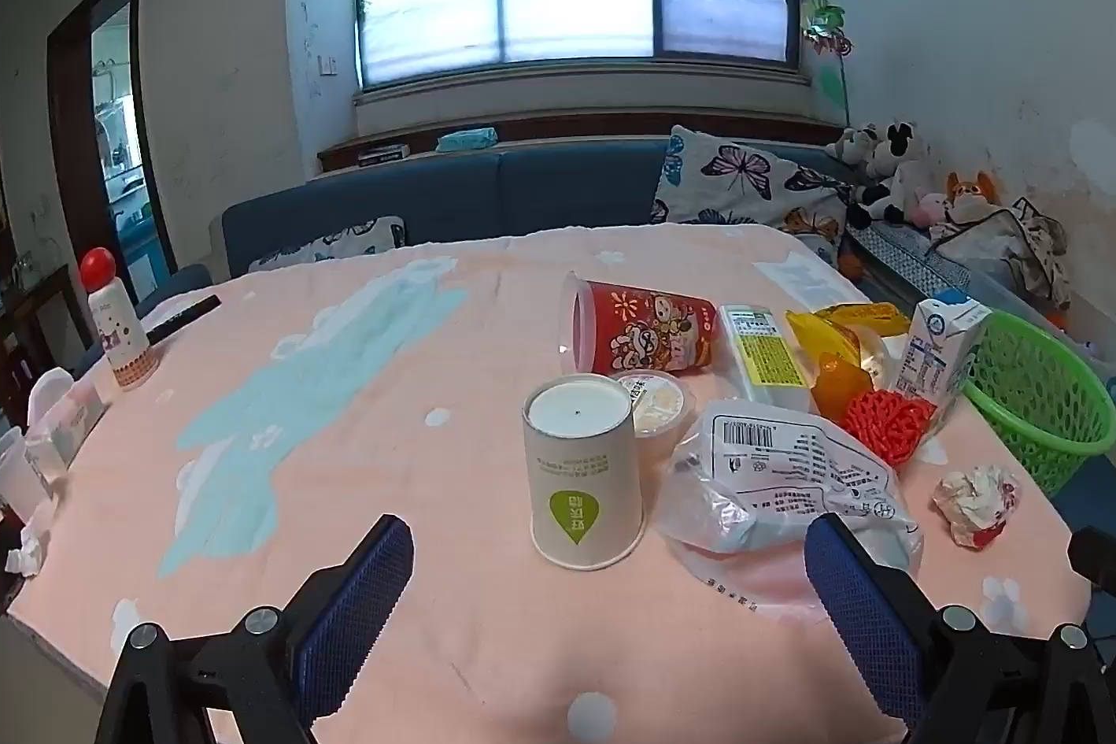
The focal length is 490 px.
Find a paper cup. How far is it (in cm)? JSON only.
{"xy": [577, 420], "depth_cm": 22.1}
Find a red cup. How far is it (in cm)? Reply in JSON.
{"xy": [621, 328], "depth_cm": 33.8}
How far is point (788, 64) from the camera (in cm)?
181.4
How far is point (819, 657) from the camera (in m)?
0.192
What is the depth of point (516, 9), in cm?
163.0
